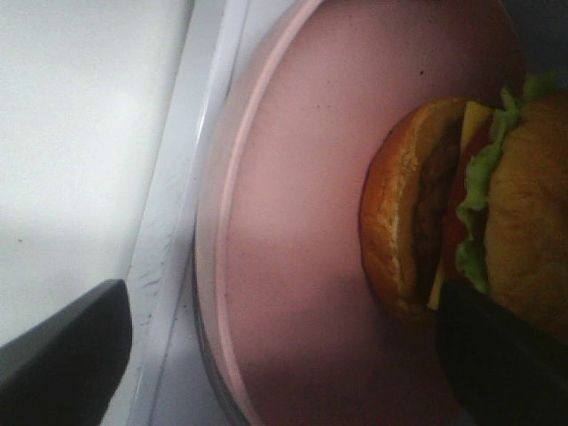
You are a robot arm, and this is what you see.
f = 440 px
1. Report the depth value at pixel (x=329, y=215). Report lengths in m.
That's 0.189 meters.
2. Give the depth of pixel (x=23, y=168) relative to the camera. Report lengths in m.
Estimated at 0.162 meters.
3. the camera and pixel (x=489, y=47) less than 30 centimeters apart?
Yes.
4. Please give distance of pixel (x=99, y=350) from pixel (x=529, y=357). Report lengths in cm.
Around 8.8 centimeters, point to point.
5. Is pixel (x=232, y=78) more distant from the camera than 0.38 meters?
No.
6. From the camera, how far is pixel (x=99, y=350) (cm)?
That's 10.0 centimeters.
